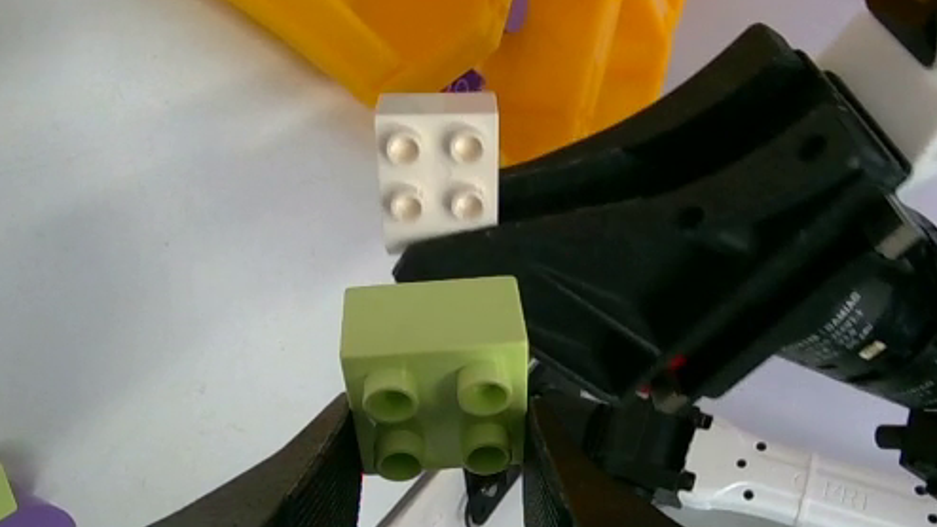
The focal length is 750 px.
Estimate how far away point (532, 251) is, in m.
0.200
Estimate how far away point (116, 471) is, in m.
0.309
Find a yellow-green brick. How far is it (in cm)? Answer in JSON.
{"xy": [433, 351], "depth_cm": 12.1}
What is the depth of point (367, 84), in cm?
35.2
